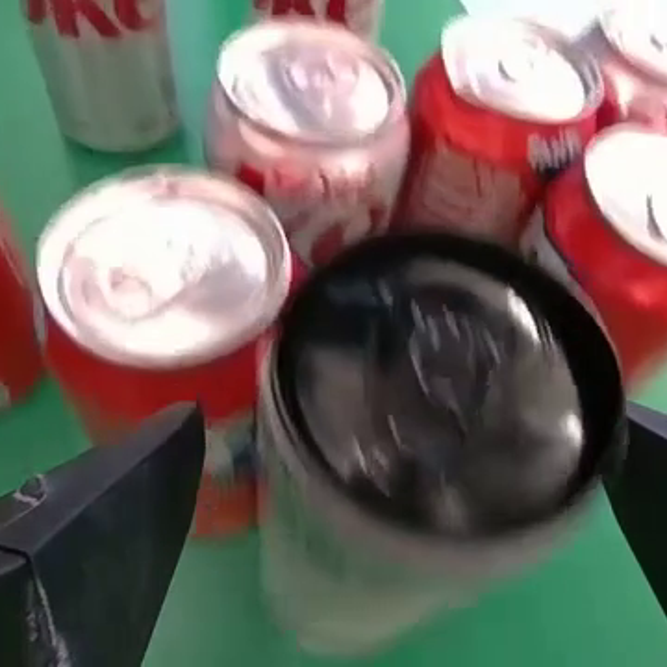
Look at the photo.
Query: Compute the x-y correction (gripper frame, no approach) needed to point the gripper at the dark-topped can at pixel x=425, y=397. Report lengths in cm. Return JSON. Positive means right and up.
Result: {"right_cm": 0.0, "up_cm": 1.2}
